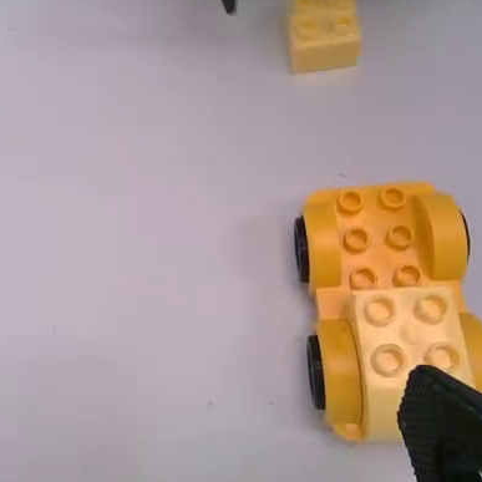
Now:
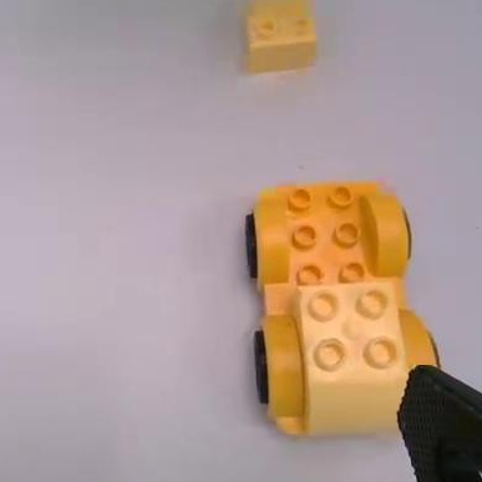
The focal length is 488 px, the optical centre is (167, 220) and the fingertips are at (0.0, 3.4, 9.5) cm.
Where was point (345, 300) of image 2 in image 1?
[402, 304]
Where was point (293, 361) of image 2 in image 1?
[350, 366]
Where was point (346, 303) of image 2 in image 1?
[403, 307]
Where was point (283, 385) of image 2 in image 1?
[340, 391]
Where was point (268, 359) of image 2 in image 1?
[323, 364]
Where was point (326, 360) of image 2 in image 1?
[385, 366]
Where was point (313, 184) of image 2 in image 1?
[363, 186]
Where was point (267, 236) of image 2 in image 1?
[318, 239]
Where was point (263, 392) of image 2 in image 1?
[318, 398]
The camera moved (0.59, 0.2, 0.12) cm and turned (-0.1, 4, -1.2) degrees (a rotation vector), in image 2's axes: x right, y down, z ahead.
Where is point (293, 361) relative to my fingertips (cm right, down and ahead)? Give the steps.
Match in image 1: (350, 366)
Lens distortion: small, but the shift is too small to rely on once the turn is undone
Depth by eye ~ 16.4 cm
Right of the camera = (x - centre x) * depth / focal length = (293 - 167) * 16.4 / 488 = 4.2 cm
Down from the camera = (y - centre y) * depth / focal length = (361 - 220) * 16.4 / 488 = 4.7 cm
From the fingertips = (right, down, depth) - fingertips = (4.2, 4.7, 16.4) - (0.0, 3.4, 9.5) = (4.2, 1.3, 6.9) cm
Between the fingers? no
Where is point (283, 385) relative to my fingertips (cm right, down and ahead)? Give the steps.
Match in image 1: (340, 391)
Lens distortion: small, but the shift is too small to rely on once the turn is undone
Depth by eye ~ 16.4 cm
Right of the camera = (x - centre x) * depth / focal length = (283 - 167) * 16.4 / 488 = 3.9 cm
Down from the camera = (y - centre y) * depth / focal length = (385 - 220) * 16.4 / 488 = 5.5 cm
From the fingertips = (right, down, depth) - fingertips = (3.9, 5.5, 16.4) - (0.0, 3.4, 9.5) = (3.9, 2.1, 6.9) cm
Between the fingers? no
